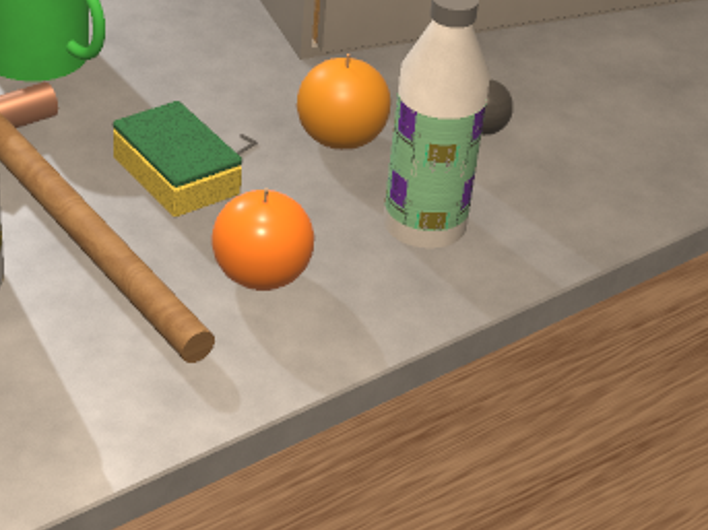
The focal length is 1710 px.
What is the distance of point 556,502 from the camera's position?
6.083 feet

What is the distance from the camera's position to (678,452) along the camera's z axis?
193.1 cm

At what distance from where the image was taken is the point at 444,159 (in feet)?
3.77

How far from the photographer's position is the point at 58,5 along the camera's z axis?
4.232ft

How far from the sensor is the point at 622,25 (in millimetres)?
1457

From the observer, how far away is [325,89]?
1.24 meters

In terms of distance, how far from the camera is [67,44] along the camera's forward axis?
1.32 metres

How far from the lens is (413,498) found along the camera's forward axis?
184.0cm

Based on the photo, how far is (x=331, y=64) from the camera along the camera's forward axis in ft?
4.12
